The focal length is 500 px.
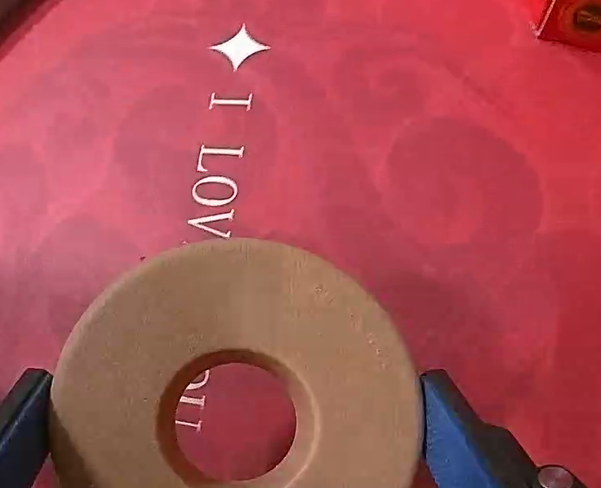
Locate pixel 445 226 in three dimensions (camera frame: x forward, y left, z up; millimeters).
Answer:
(190, -56, 7)

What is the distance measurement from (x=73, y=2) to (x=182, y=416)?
23.0cm

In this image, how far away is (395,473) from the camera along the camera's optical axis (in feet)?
0.326

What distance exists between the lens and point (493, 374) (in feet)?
0.561

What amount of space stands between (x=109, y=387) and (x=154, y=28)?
0.641 feet

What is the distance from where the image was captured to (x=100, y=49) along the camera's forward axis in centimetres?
22.8

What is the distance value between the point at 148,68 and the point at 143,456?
18.5 centimetres

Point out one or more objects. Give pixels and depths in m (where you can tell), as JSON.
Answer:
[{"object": "mat", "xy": [394, 170], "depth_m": 0.198}, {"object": "tan foam ring", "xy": [231, 415]}]

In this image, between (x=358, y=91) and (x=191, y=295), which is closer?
(x=191, y=295)

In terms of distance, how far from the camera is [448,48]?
21.8 centimetres

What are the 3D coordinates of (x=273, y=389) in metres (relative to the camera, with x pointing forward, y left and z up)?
(0.173, 0.009, -0.051)

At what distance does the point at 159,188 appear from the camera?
0.200 meters

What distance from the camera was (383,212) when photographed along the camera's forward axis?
193mm

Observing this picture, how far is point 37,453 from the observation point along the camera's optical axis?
90 millimetres

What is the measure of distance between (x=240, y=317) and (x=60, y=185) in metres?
0.141

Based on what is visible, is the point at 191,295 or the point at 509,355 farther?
the point at 509,355

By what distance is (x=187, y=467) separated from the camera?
0.329 feet
